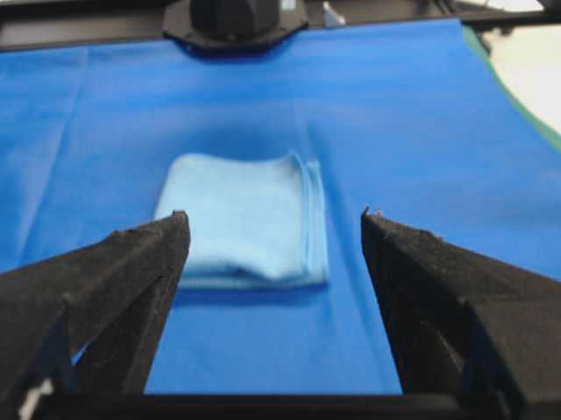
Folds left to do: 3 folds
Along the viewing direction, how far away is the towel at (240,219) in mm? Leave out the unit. 495
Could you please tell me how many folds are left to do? There are 3 folds left to do.
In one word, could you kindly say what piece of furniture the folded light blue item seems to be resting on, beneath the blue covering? Table
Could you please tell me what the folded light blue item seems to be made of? Soft fabric
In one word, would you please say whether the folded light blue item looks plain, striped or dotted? Plain
